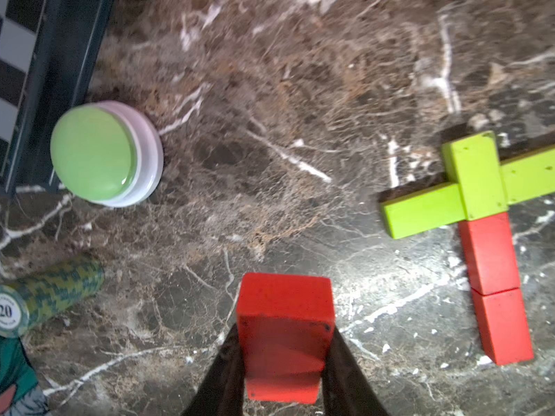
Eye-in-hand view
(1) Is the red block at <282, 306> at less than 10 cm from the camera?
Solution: Yes.
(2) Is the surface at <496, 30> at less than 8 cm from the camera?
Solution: No.
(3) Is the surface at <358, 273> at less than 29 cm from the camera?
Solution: Yes.
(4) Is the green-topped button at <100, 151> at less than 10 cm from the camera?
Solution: No.
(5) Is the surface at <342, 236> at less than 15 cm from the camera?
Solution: No.
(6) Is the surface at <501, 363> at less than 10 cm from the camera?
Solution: No.
